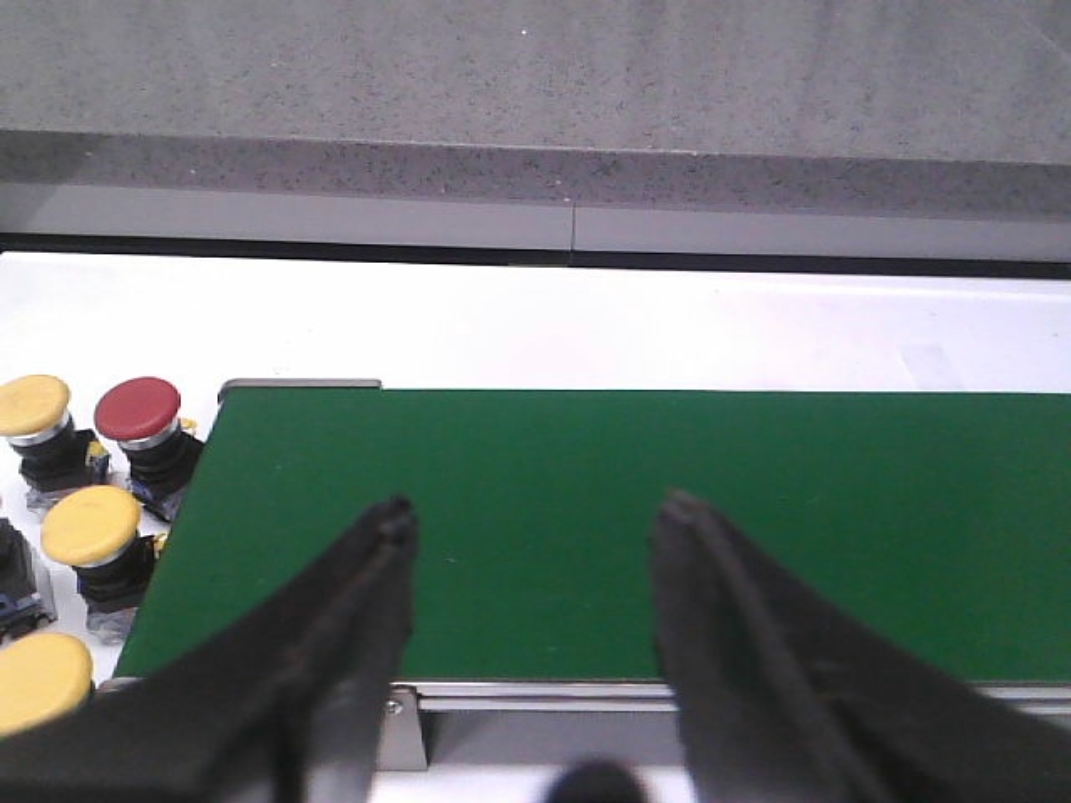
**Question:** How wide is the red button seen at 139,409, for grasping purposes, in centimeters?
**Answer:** 3.7 centimeters

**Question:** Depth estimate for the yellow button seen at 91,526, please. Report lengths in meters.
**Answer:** 0.339 meters

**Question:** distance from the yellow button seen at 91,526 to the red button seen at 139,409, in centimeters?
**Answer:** 6.3 centimeters

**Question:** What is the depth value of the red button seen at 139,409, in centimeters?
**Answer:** 38.3 centimeters

